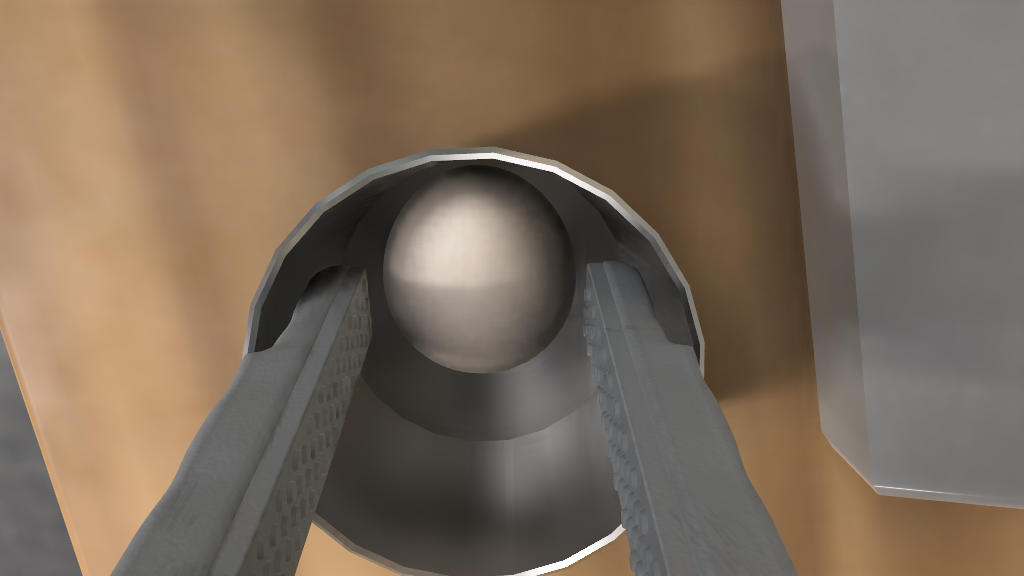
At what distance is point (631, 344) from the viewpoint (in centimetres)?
12.9

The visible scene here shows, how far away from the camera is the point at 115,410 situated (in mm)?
208

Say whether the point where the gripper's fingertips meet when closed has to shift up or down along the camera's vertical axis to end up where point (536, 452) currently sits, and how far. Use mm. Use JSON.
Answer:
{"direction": "down", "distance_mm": 39}

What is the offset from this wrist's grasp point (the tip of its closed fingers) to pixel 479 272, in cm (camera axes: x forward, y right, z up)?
(-2.3, 0.1, 0.5)

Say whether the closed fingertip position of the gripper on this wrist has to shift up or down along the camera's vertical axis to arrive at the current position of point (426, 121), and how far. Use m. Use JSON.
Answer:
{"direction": "up", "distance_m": 0.044}

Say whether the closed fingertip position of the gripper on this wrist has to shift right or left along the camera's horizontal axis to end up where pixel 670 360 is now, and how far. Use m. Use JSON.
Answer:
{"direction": "right", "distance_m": 0.033}

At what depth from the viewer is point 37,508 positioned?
1174 millimetres

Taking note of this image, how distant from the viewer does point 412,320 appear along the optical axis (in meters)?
0.158

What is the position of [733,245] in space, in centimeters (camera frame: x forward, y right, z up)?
(20.0, 5.7, 1.1)

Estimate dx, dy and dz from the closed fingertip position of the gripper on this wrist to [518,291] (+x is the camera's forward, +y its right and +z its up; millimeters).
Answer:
(-19, 9, 2)

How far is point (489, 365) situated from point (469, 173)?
0.042 m

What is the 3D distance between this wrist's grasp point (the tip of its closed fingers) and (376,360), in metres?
0.048

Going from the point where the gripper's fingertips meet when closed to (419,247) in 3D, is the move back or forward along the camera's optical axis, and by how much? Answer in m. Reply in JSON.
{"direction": "back", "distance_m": 0.020}

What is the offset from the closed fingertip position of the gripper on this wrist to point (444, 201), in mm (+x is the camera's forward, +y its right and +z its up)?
(-23, -5, 19)

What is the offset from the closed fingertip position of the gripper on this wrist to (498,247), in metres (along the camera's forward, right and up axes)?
(-0.024, 0.005, 0.010)

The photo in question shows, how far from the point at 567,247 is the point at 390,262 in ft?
0.120

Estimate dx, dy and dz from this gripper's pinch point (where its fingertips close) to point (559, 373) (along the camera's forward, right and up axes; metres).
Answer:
(0.037, 0.020, -0.020)

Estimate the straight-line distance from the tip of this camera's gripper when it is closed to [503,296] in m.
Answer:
0.021

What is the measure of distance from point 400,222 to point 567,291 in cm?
3.7

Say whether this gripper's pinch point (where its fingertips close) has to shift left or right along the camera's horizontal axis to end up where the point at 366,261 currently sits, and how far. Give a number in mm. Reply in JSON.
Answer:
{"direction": "left", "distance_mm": 30}
